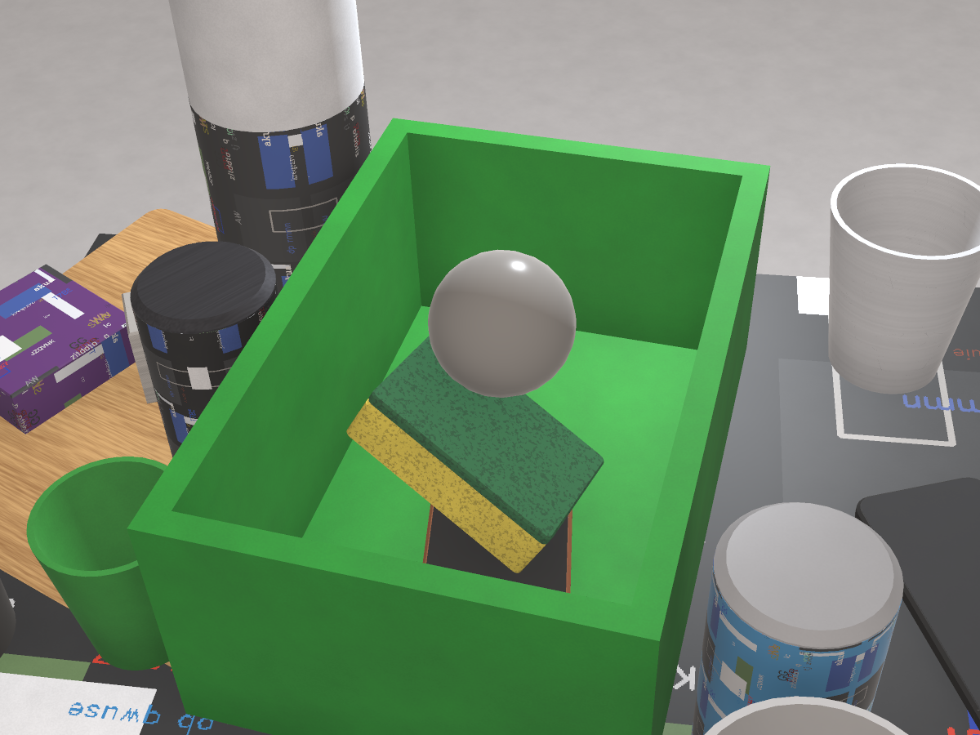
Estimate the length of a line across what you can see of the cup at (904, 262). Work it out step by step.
True size ≈ 12.1 cm
Endpoints: (902, 393), (906, 164)
Size in pixels = √((906 − 902)² + (393 − 164)²) = 229 px
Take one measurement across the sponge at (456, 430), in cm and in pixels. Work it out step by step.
True size ≈ 10.1 cm
Endpoints: (389, 375), (564, 519)
Size in pixels = √((564 − 389)² + (519 − 375)²) = 227 px
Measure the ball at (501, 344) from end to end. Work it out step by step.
True size ≈ 6.5 cm
Endpoints: (501, 250), (501, 397)
Size in pixels = 397 − 250 = 147 px
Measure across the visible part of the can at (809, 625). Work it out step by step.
True size ≈ 6.4 cm
Endpoints: (706, 613), (891, 636)
Size in pixels = √((891 − 706)² + (636 − 613)²) = 186 px
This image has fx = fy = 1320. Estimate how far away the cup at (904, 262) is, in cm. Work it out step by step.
Distance from the camera = focal length × true size / size in pixels = 1320 × 12.1 / 229 = 69.7 cm
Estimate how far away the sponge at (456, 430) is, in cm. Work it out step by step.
Distance from the camera = focal length × true size / size in pixels = 1320 × 10.1 / 227 = 58.7 cm
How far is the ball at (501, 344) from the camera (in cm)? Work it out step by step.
Distance from the camera = focal length × true size / size in pixels = 1320 × 6.5 / 147 = 58.4 cm
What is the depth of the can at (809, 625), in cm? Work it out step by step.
Distance from the camera = focal length × true size / size in pixels = 1320 × 6.4 / 186 = 45.4 cm
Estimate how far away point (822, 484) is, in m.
0.657
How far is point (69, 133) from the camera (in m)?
2.509
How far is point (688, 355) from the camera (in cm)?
72.9
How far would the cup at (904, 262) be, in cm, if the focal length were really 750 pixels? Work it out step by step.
Distance from the camera = focal length × true size / size in pixels = 750 × 12.1 / 229 = 39.6 cm
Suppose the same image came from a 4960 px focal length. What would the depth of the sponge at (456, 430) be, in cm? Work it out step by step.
Distance from the camera = focal length × true size / size in pixels = 4960 × 10.1 / 227 = 220.7 cm
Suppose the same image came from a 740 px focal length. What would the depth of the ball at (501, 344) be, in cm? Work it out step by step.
Distance from the camera = focal length × true size / size in pixels = 740 × 6.5 / 147 = 32.7 cm
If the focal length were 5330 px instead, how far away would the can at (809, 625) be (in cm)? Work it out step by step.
Distance from the camera = focal length × true size / size in pixels = 5330 × 6.4 / 186 = 183.4 cm
